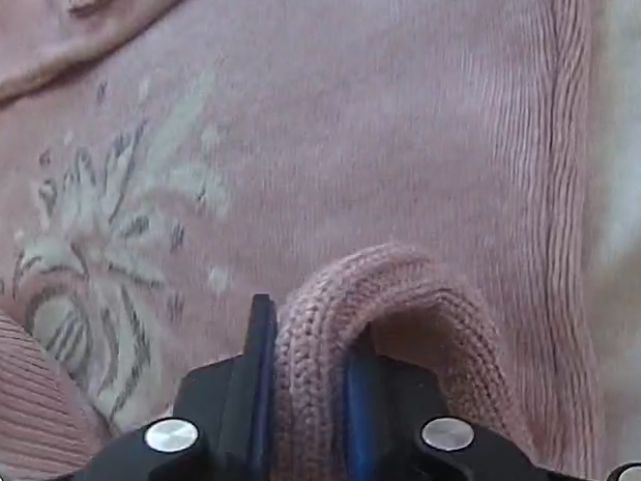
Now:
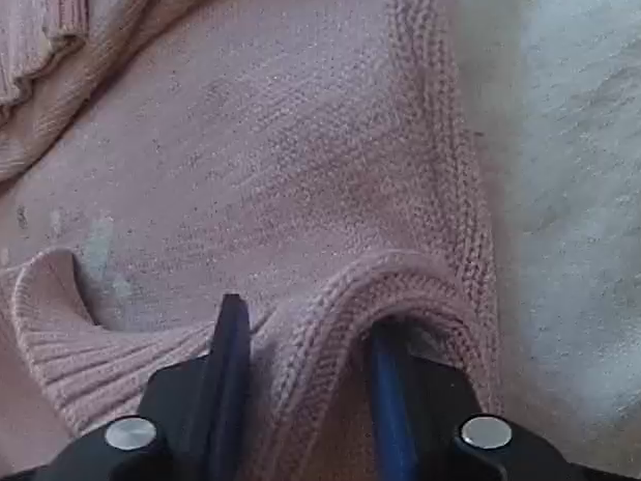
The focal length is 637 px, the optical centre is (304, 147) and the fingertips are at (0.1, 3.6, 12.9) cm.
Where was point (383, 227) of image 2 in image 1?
[499, 44]
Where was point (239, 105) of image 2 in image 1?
out of view
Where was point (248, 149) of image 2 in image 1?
out of view
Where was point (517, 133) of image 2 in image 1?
out of view
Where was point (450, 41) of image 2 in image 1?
out of view
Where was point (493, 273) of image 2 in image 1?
[588, 77]
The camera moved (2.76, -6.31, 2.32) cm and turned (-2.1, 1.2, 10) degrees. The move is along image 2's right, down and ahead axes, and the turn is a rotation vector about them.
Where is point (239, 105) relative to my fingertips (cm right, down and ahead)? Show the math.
Same point in image 1: out of view, so can't triangulate
Estimated depth ~ 18.2 cm
Right of the camera = (x - centre x) * depth / focal length = (239 - 304) * 18.2 / 637 = -1.9 cm
Down from the camera = (y - centre y) * depth / focal length = (105 - 147) * 18.2 / 637 = -1.2 cm
Offset = (right, down, depth) - fingertips = (-1.9, -1.2, 18.2) - (0.1, 3.6, 12.9) = (-2.0, -4.8, 5.3) cm
Between the fingers? no
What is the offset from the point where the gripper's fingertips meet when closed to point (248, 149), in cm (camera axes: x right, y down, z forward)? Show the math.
Same point in image 1: out of view, so can't triangulate
Estimated depth ~ 17.8 cm
Right of the camera = (x - centre x) * depth / focal length = (248 - 304) * 17.8 / 637 = -1.6 cm
Down from the camera = (y - centre y) * depth / focal length = (149 - 147) * 17.8 / 637 = 0.1 cm
Offset = (right, down, depth) - fingertips = (-1.6, 0.1, 17.8) - (0.1, 3.6, 12.9) = (-1.7, -3.5, 4.9) cm
Between the fingers? no
